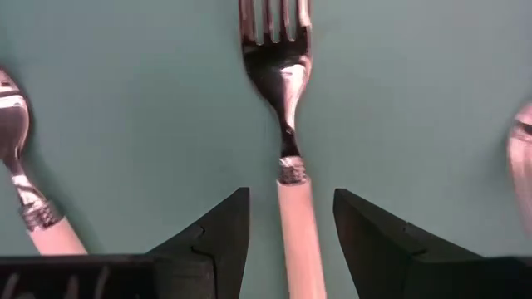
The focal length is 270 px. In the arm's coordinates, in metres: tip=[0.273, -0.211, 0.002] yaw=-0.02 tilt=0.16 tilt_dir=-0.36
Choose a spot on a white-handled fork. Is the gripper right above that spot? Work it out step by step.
White-handled fork: at (293, 167)
Where the gripper would land: (293, 198)
Gap right in the picture: about 0.000 m
Gap up in the picture: about 0.013 m
Picture right, in the arm's axes = (cos(yaw), sin(yaw)) = (cos(-0.02), sin(-0.02)) = (1.000, -0.020)
Picture up, in the arm's axes = (-sin(yaw), cos(yaw)) = (0.020, 1.000)
Move = gap right * picture right + gap up * picture up = 0.000 * (1.000, -0.020) + 0.013 * (0.020, 1.000) = (0.000, 0.013) m
Target = tip + move = (0.273, -0.211) + (0.000, 0.013) = (0.273, -0.198) m
Length of the move = sqrt(0.000^2 + 0.013^2) = 0.013 m
Lined up (within 0.02 m)? 0.013 < 0.02, so yes
